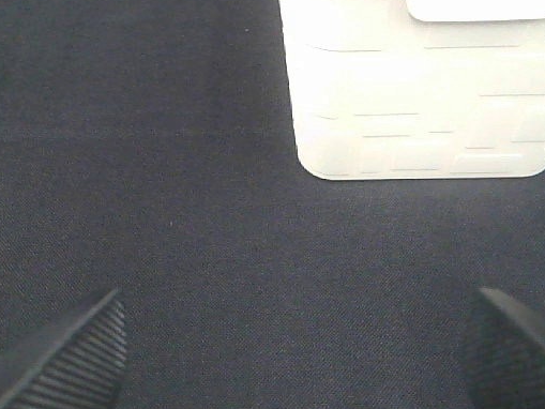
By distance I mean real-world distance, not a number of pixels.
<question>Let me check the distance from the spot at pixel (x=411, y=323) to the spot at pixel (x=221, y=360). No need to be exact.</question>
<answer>Approximately 5 inches.</answer>
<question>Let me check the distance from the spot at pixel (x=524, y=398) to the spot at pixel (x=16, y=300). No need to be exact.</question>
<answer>Approximately 15 inches.</answer>
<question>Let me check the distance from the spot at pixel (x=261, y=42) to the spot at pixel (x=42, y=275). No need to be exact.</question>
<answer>Approximately 13 inches.</answer>
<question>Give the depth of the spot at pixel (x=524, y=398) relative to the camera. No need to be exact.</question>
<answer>About 4 inches from the camera.</answer>
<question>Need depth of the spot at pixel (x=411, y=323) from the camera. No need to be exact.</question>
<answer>The camera is 15 inches from the spot at pixel (x=411, y=323).</answer>
